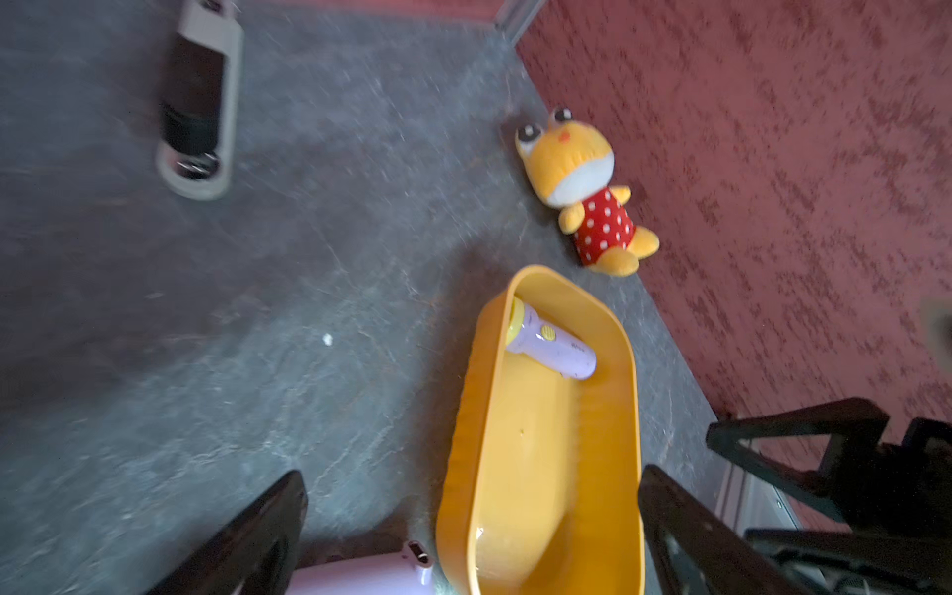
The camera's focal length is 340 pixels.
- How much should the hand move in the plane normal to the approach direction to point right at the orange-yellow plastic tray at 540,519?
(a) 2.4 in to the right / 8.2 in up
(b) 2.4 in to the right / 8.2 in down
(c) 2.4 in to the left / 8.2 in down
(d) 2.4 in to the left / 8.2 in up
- (b) 2.4 in to the right / 8.2 in down
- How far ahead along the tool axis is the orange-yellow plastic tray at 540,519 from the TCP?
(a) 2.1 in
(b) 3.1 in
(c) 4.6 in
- (c) 4.6 in
